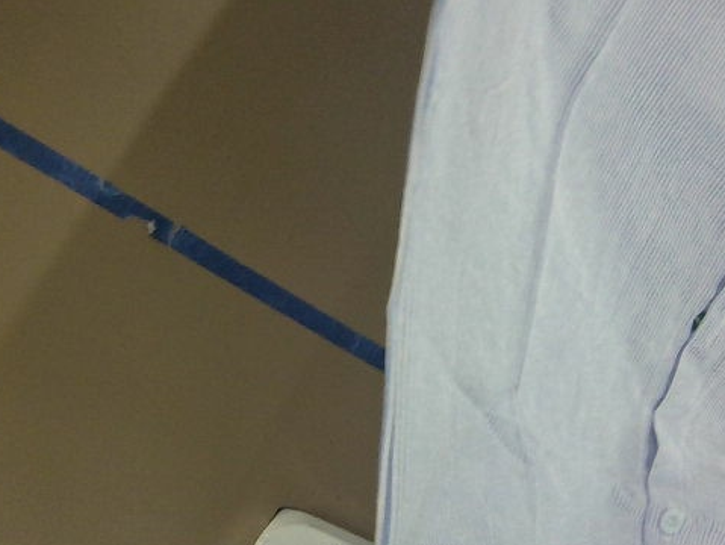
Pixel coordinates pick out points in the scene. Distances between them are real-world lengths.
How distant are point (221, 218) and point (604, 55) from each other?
0.544 feet

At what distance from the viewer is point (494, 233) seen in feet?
0.828

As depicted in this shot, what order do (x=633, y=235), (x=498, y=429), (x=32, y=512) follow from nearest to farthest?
(x=498, y=429)
(x=633, y=235)
(x=32, y=512)

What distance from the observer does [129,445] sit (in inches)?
11.94

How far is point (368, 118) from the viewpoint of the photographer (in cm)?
31.3

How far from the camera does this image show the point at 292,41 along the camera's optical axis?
299 mm

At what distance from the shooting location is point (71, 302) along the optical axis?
0.951 feet

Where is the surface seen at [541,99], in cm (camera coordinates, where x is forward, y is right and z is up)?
(26.1, 6.5, 6.3)

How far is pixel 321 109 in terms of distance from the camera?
1.011 ft

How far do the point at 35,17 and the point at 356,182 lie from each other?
0.481 feet

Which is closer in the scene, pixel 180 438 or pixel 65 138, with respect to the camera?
pixel 65 138

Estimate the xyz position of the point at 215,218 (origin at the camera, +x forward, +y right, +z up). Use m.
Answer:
(0.302, -0.064, 0.023)

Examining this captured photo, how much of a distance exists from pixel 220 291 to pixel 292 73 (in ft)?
0.327

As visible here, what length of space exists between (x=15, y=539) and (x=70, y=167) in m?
0.163

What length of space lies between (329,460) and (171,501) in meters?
0.074

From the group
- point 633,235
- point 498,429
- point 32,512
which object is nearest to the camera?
point 498,429

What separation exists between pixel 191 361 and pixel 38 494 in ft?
0.282

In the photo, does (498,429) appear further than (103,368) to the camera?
No

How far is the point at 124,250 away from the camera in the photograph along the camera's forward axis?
291 millimetres

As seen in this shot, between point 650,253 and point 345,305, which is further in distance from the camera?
point 345,305

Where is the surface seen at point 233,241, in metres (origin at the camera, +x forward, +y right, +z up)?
(0.306, -0.056, 0.014)

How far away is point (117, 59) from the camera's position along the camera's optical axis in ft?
0.914

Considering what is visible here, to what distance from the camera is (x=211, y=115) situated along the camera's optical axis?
11.58 inches
